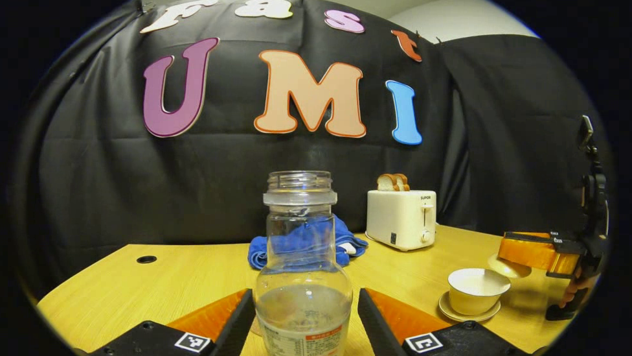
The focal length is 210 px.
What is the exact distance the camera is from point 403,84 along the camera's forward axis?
26.66 inches

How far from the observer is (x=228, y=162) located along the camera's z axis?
47.5 cm

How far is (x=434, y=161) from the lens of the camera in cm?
70.8

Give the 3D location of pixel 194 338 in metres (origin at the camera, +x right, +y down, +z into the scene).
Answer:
(-0.055, 0.079, 0.053)

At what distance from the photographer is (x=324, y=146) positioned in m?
0.56

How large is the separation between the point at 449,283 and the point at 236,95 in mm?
588

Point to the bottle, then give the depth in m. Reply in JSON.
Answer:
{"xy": [301, 288], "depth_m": 0.090}

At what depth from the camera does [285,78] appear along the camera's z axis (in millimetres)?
508

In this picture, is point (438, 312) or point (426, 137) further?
point (426, 137)

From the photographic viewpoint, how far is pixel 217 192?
1.545 feet

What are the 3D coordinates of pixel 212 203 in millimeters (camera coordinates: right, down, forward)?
(-258, 66, 468)

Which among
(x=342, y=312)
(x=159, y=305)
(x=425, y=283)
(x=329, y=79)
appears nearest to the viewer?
(x=342, y=312)

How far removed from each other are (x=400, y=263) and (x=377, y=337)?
0.33 metres

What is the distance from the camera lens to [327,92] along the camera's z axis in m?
0.55

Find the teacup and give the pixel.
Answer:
(478, 288)

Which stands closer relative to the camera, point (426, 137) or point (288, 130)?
point (288, 130)

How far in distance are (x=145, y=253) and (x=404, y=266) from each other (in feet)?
1.94

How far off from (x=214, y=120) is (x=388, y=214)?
506 millimetres

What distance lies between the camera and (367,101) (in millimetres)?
616
